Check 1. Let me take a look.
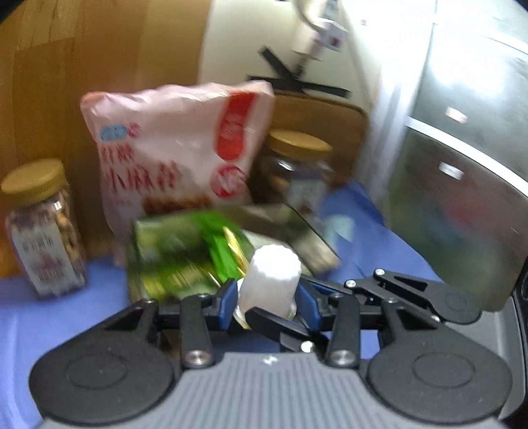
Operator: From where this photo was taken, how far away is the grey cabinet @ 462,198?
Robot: 38.3 centimetres
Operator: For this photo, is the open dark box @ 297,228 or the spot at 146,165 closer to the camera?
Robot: the spot at 146,165
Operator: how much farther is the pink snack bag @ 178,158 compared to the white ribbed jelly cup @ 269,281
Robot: 12.4 centimetres
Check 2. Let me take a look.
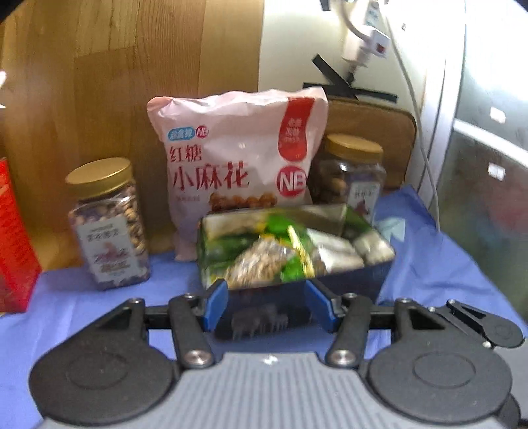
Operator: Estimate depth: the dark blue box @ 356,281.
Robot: 23.9 centimetres
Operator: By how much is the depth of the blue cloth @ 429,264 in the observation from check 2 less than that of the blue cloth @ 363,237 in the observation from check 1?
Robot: 7.4 centimetres
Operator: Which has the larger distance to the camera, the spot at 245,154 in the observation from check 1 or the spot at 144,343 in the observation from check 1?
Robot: the spot at 245,154 in the observation from check 1
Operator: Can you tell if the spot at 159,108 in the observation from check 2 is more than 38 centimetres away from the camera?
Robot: nope
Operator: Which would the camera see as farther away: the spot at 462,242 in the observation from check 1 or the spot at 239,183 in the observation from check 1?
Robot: the spot at 462,242 in the observation from check 1
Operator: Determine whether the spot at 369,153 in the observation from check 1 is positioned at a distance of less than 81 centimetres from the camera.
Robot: yep
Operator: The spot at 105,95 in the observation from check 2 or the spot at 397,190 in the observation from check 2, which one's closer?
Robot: the spot at 105,95 in the observation from check 2
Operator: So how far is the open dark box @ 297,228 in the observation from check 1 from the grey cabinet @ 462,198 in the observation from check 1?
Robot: 36.8 centimetres
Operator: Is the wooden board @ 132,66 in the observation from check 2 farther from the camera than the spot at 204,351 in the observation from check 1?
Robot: yep
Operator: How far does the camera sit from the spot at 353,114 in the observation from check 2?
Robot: 37.7 centimetres
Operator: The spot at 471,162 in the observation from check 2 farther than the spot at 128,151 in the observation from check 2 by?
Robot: 9.6 centimetres
